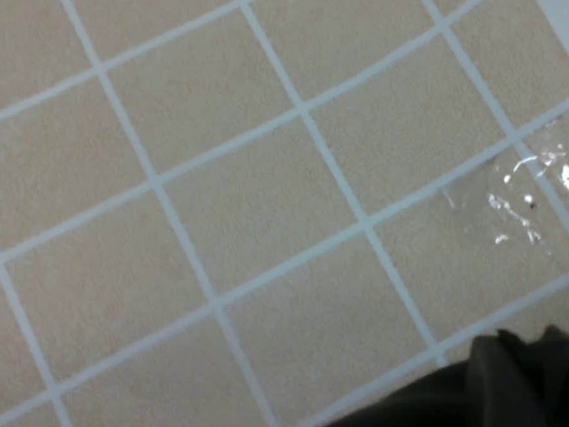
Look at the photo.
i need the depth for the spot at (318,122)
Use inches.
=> About 6.4 in.
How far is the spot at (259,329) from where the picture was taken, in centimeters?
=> About 15.3 cm.
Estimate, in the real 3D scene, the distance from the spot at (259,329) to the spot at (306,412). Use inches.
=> About 1.0 in.
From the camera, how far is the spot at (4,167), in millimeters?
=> About 171 mm.
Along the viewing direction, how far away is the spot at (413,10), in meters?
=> About 0.175 m.
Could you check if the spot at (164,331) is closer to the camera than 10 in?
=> Yes.
